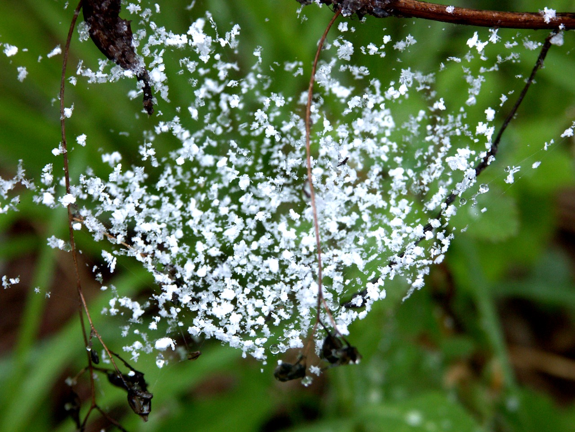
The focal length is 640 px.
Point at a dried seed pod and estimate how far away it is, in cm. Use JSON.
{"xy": [338, 351], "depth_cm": 12.8}
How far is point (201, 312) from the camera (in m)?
0.14
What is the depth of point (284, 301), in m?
0.14
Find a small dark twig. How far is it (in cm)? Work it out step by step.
Pixel: (479, 166)
Opposite edges: (360, 306), (555, 30)
Size in pixels = √((555 - 360)² + (306 - 30)²) = 338 px
Physical size ≈ 7.4 cm
Depth = focal length · physical size / size in pixels = 640 · 7.4 / 338 = 14.0 cm
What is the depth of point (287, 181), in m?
0.16
